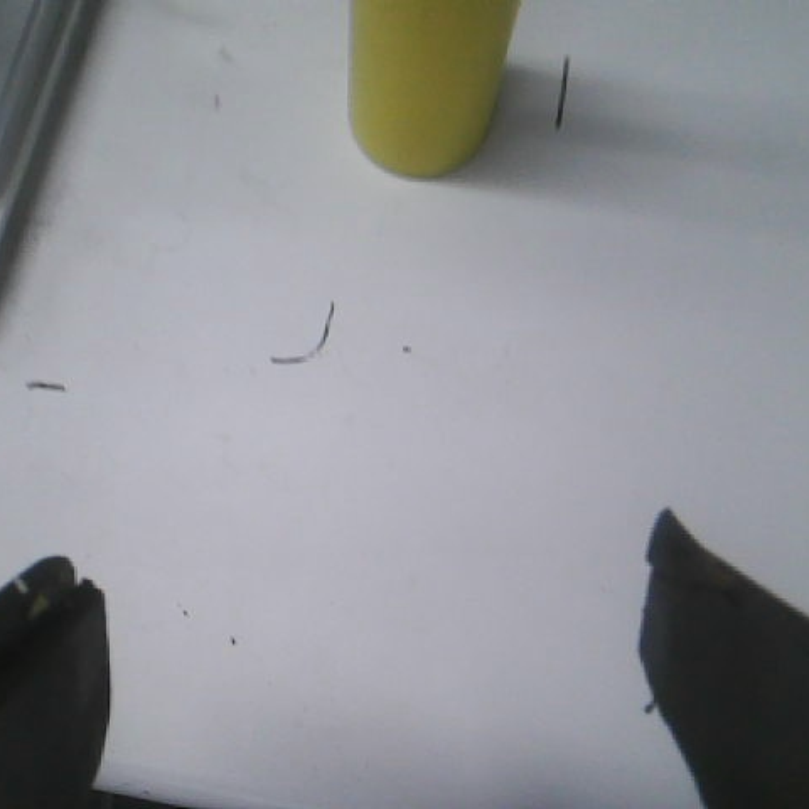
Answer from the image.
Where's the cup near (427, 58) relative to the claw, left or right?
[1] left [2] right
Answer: 2
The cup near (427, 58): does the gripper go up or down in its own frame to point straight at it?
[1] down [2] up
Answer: 2
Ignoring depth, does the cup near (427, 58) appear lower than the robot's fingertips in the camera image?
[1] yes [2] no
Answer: 2
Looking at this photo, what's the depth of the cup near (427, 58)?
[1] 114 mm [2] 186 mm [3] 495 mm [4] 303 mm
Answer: 4
